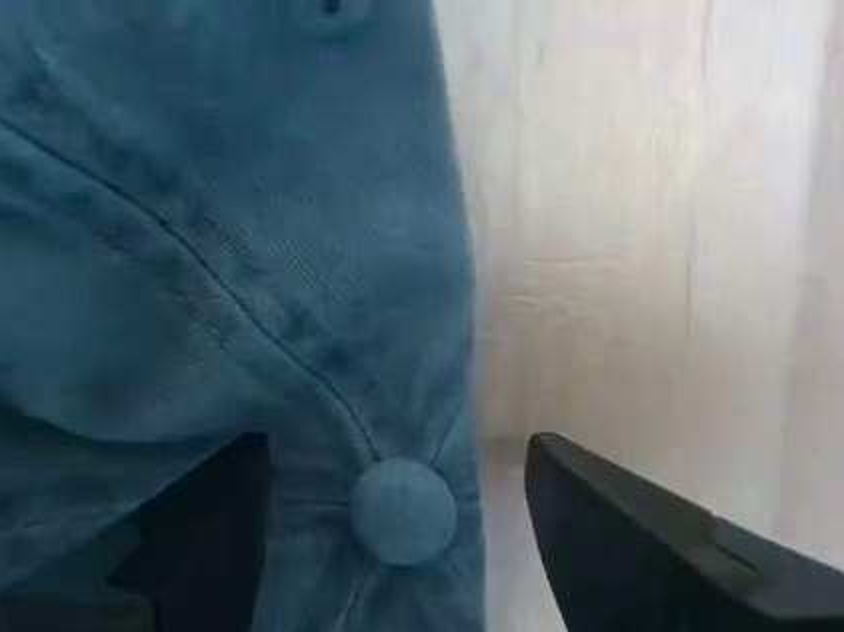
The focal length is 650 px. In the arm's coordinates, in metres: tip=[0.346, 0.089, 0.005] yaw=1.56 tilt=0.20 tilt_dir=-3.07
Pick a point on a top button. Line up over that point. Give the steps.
Top button: at (403, 501)
Where the gripper would land: (414, 473)
Error right in the picture ≈ -0.002 m
Error up in the picture ≈ -0.003 m
Picture right, in the arm's axes = (cos(yaw), sin(yaw)) = (cos(1.56), sin(1.56)) = (0.011, 1.000)
Picture up, in the arm's axes = (-sin(yaw), cos(yaw)) = (-1.000, 0.011)
Move = error right × picture right + error up × picture up = -0.002 × (0.011, 1.000) + (-0.003) × (-1.000, 0.011) = (0.003, -0.002) m
New position = tip + move = (0.346, 0.089) + (0.003, -0.002) = (0.349, 0.087) m
Length of the move = √(0.003² + (-0.002)²) = 0.004 m
Lined up to begin with (within 0.02 m)? 0.004 < 0.02, so yes
